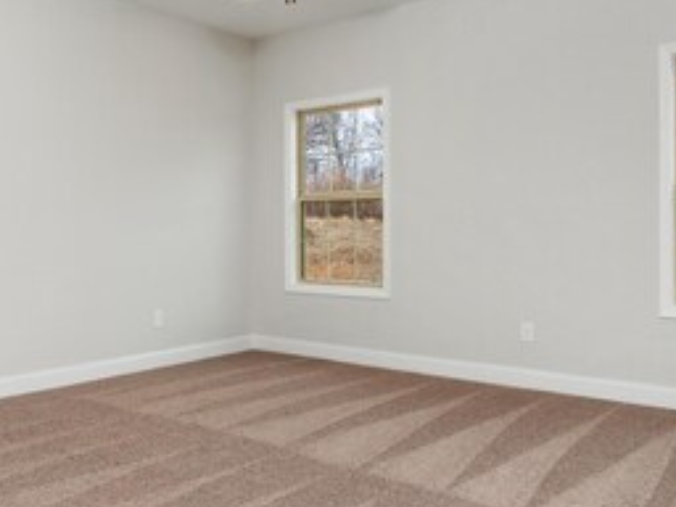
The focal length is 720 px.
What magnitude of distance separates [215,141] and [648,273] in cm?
321

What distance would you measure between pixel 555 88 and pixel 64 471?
3747 mm

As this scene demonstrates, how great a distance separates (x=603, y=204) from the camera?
479cm

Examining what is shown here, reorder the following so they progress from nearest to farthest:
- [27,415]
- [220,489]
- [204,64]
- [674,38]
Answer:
[220,489]
[27,415]
[674,38]
[204,64]

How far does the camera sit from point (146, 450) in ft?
10.9

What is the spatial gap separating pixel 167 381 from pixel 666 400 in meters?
3.03

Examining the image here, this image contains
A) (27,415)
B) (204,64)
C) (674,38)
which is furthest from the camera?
(204,64)

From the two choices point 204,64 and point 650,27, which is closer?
point 650,27

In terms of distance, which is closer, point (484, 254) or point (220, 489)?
point (220, 489)

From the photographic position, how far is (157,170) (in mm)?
5282

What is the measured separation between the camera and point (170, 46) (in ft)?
17.6

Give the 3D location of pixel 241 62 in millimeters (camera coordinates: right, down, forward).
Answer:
(-875, -1649, 6082)

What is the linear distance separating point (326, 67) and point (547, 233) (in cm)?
215

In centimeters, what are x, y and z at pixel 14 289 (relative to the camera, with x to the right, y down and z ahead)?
(-207, 23, 425)

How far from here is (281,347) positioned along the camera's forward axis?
6.10m

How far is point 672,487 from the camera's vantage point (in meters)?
3.28

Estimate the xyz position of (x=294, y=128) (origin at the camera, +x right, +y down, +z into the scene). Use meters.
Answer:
(-0.42, -1.07, 6.09)

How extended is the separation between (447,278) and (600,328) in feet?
3.33

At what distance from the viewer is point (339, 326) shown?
5806 millimetres

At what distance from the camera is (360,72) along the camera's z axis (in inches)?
222

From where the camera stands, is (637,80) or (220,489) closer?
(220,489)

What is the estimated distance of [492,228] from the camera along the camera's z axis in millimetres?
5152

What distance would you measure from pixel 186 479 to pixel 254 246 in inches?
135
